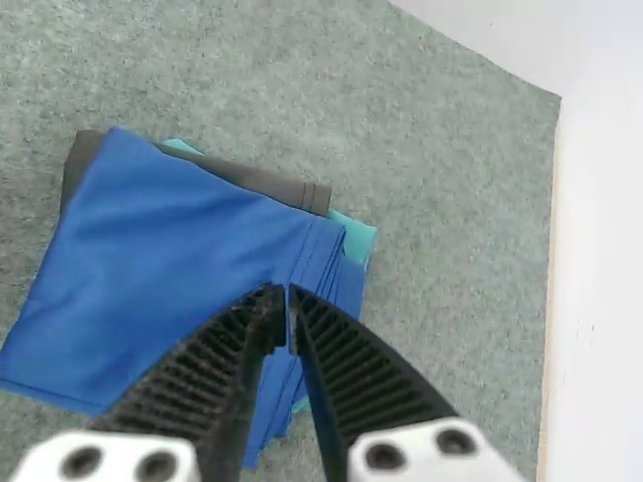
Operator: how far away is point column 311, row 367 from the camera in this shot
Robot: The camera is 4.1 in from point column 311, row 367.
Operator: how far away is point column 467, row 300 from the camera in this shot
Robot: The camera is 16.4 in from point column 467, row 300.
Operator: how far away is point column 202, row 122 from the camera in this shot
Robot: The camera is 12.9 in from point column 202, row 122.
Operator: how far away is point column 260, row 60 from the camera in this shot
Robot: The camera is 14.0 in from point column 260, row 60.
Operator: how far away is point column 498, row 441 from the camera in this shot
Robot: The camera is 16.1 in from point column 498, row 441.
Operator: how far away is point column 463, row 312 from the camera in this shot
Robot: The camera is 16.2 in from point column 463, row 312.
